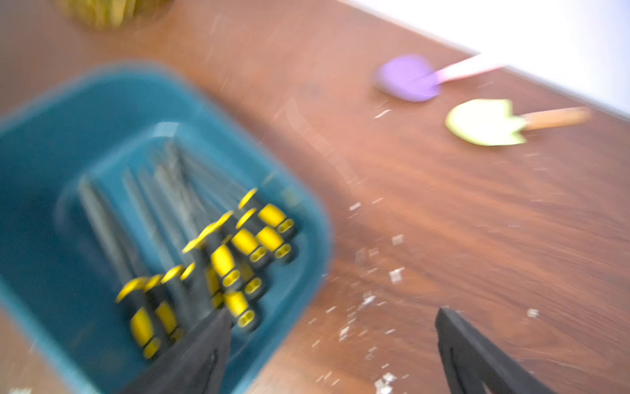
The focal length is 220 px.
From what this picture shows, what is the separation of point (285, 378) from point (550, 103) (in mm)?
570

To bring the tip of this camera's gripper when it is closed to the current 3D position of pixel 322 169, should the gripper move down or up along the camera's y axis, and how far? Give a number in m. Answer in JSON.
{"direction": "up", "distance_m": 0.083}

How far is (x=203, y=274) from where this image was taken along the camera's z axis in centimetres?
20.1

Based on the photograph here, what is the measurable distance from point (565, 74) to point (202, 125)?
57.1cm

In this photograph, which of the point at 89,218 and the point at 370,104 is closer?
the point at 89,218

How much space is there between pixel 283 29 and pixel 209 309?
1.316ft

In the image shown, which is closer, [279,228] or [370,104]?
[279,228]

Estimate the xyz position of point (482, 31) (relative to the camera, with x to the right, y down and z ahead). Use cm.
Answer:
(27.3, -26.0, 36.8)

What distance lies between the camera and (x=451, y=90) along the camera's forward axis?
0.37 metres

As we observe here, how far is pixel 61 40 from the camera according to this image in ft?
0.96

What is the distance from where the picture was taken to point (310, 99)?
12.60 inches

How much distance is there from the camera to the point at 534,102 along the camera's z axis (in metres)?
0.39

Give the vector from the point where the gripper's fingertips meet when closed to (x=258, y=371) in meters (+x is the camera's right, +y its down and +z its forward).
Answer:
(-0.042, 0.049, 0.042)

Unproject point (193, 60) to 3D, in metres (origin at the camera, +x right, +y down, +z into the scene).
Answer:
(-0.181, -0.183, 0.317)

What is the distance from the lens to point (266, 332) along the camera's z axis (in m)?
0.19

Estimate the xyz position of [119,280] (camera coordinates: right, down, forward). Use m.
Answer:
(-0.183, 0.071, 0.202)

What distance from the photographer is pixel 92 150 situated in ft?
0.71

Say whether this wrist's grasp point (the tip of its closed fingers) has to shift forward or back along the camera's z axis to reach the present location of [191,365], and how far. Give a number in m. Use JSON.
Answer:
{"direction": "back", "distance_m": 0.027}

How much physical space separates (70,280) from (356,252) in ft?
0.84

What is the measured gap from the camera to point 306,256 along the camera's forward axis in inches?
8.67

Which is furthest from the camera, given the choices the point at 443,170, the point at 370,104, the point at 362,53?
the point at 362,53

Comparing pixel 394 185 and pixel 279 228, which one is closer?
pixel 279 228

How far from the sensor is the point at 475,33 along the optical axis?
37.4 centimetres

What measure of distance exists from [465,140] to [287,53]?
0.30 metres

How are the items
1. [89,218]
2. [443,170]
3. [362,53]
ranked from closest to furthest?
[89,218] < [443,170] < [362,53]

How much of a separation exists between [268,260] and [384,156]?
19.3 cm

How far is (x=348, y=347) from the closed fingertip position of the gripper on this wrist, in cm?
14.1
